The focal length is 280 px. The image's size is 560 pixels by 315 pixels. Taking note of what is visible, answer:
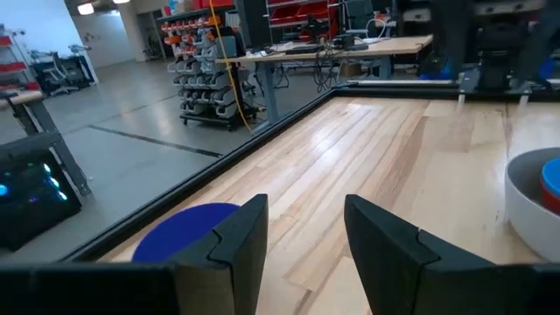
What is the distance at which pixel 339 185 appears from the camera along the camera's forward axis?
15.93 inches

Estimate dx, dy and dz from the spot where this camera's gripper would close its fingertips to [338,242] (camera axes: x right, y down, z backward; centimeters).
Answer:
(5.0, 7.0, -19.6)

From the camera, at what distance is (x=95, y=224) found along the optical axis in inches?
73.57

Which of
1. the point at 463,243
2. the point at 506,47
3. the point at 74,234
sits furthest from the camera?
the point at 74,234

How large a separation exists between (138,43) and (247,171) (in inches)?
244.41

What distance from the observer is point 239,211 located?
90 millimetres

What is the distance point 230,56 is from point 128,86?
3.544 meters

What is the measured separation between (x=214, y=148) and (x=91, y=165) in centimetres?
122.9

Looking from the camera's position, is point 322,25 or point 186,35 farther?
point 322,25

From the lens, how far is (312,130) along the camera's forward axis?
60.7 cm

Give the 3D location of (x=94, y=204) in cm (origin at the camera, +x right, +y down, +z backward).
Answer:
(-140.1, 33.1, -209.8)

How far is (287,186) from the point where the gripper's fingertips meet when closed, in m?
0.308

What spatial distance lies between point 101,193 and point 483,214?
2531 millimetres

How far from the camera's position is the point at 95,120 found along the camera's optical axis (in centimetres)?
394.3

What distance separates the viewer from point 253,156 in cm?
52.8

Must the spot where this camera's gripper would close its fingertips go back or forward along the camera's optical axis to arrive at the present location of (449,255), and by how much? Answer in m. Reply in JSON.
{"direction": "back", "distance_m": 0.049}

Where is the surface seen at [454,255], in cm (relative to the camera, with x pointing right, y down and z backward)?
(3.7, 2.1, -6.1)

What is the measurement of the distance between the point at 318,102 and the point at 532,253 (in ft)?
1.873

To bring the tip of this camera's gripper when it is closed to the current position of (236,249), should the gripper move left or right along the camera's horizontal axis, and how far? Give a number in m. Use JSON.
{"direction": "left", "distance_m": 0.021}

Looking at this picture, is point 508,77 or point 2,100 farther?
point 2,100

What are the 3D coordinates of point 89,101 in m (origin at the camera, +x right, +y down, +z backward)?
(-3.354, -1.011, -4.883)

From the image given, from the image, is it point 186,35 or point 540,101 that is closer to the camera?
point 540,101

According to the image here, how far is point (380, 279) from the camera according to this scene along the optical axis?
3.04 inches

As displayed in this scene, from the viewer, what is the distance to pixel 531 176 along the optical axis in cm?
30.0

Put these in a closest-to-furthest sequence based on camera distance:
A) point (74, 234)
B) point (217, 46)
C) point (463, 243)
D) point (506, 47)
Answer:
point (463, 243) < point (506, 47) < point (74, 234) < point (217, 46)

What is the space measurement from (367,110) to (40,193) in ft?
7.337

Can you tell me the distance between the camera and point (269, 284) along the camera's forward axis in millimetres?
269
